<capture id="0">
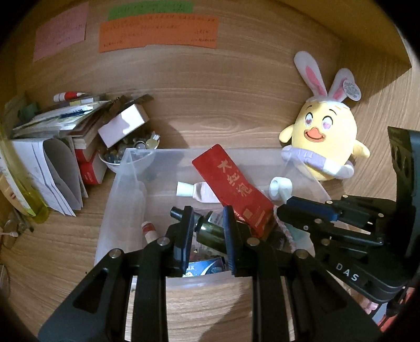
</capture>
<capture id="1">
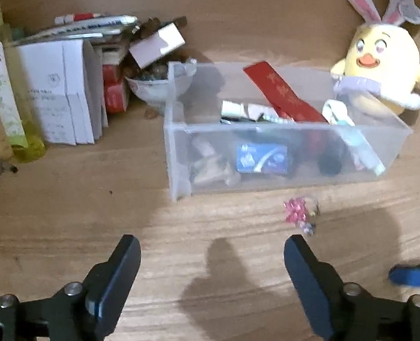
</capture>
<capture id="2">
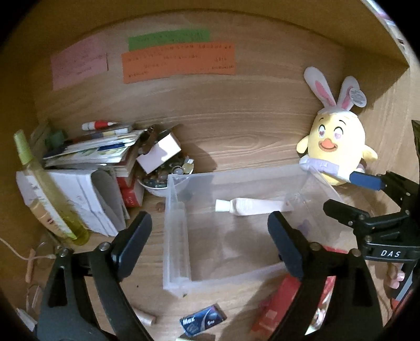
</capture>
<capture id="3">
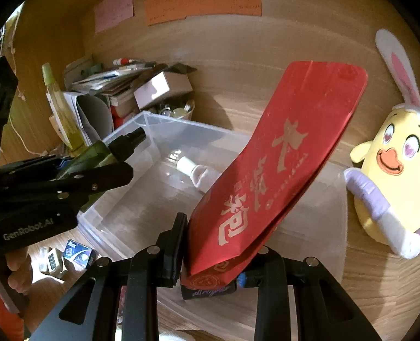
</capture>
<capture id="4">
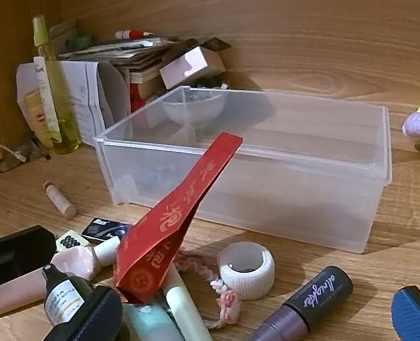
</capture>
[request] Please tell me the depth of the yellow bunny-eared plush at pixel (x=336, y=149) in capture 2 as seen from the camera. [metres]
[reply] ~0.257 m
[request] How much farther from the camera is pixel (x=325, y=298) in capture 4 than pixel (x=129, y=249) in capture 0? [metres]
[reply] 0.032 m
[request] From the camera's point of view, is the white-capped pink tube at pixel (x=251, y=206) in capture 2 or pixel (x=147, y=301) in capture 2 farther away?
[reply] the white-capped pink tube at pixel (x=251, y=206) in capture 2
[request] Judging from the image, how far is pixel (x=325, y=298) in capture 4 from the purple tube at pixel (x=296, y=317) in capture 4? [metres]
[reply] ~0.023 m
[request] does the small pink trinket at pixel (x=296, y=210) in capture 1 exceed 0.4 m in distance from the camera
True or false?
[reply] false
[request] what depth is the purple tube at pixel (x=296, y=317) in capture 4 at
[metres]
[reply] ~0.166 m
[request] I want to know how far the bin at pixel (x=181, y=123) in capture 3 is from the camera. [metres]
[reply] ~0.193 m
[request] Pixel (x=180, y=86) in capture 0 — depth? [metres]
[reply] ~0.258 m
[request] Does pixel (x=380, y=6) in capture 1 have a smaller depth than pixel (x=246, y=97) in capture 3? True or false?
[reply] false
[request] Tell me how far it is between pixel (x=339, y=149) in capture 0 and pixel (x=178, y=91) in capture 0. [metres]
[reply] ~0.318 m
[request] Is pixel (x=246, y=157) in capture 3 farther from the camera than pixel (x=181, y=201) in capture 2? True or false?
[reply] false
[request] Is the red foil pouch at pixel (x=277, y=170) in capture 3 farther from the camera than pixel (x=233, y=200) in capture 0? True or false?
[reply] false
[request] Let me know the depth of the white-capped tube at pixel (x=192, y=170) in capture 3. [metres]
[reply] ~0.211 m
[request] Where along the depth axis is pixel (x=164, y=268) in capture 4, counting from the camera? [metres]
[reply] ~0.201 m
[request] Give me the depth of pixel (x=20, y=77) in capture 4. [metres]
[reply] ~0.484 m
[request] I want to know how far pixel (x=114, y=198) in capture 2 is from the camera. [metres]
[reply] ~0.218 m
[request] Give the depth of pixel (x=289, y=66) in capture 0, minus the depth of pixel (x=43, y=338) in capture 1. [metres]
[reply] 0.142 m
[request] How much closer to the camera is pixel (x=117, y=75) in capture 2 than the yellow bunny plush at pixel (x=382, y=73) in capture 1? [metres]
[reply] 0.090 m
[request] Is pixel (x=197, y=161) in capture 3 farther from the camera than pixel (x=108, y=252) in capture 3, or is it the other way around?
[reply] pixel (x=197, y=161) in capture 3
